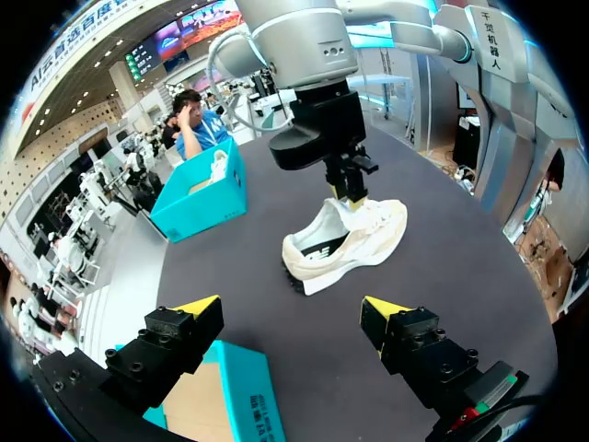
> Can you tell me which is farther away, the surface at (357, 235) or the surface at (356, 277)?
surface at (356, 277)
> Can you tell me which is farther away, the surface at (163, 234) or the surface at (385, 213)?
surface at (163, 234)
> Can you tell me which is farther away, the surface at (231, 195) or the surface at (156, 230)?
surface at (156, 230)
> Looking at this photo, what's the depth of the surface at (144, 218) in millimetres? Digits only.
1091
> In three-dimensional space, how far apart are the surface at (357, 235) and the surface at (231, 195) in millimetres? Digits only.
376
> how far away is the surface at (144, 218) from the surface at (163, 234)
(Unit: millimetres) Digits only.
207
